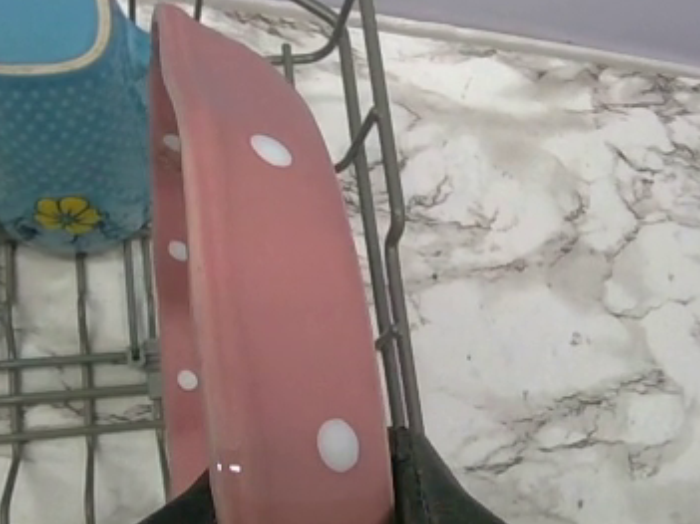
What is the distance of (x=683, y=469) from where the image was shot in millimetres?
394

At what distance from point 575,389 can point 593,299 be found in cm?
5.1

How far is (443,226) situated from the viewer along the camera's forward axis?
1.331ft

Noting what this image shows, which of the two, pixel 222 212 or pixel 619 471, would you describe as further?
pixel 619 471

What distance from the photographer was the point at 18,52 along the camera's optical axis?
253 mm

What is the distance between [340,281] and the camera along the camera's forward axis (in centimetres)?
10.6

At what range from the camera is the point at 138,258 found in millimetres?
361

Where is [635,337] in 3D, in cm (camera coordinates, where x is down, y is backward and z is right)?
(4.1, -41.2, 15.3)

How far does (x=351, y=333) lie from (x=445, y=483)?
0.086 ft

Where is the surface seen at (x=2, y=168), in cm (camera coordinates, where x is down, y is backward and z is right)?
(-3.3, -29.1, -12.6)

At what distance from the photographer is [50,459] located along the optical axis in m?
0.321

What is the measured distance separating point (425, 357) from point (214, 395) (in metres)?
0.293

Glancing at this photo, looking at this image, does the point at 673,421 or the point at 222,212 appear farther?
the point at 673,421

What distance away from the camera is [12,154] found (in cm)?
28.1

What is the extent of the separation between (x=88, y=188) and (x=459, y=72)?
0.224 m

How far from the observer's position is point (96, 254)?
35.5cm

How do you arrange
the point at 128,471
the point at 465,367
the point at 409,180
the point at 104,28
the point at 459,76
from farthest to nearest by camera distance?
the point at 459,76
the point at 409,180
the point at 465,367
the point at 128,471
the point at 104,28

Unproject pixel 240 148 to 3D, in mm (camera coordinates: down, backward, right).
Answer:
(-15, -109, -15)

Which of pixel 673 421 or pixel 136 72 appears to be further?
pixel 673 421

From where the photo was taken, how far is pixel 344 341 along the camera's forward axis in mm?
103

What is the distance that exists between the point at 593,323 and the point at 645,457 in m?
0.074

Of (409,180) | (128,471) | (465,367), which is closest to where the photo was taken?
(128,471)

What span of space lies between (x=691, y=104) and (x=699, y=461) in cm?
21.5
